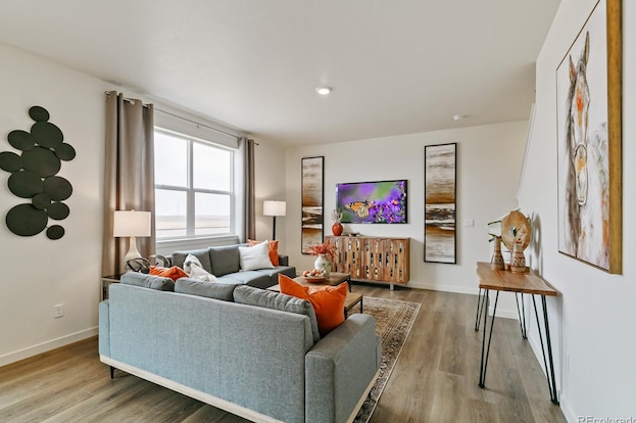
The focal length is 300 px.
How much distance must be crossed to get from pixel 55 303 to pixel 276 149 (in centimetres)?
417

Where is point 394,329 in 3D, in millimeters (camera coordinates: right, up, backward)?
(814, -1258, -3257)

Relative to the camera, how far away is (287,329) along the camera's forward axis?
1.51 meters

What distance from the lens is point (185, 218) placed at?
14.1ft

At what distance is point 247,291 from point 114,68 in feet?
8.70

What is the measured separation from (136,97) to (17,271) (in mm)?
2102

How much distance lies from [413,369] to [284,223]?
4.23 m

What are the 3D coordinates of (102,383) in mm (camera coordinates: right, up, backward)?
(-1571, -1253, -2212)

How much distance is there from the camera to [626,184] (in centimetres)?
117

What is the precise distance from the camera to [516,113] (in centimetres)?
418

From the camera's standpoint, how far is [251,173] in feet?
17.0

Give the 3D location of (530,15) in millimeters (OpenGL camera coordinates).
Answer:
(1476, 1360, -2130)

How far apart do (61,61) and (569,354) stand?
4590mm

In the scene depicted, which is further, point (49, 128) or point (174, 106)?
point (174, 106)

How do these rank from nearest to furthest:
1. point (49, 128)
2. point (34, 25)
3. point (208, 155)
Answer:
point (34, 25) < point (49, 128) < point (208, 155)

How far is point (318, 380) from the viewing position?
1418 millimetres

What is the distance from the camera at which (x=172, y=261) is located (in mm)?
3545

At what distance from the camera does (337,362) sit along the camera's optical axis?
1.44m

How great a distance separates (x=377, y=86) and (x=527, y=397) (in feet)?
9.75

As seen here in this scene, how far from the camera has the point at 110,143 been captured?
319 centimetres

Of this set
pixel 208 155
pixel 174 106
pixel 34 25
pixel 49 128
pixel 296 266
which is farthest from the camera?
pixel 296 266

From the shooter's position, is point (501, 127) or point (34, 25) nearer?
point (34, 25)

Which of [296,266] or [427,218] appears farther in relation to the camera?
[296,266]
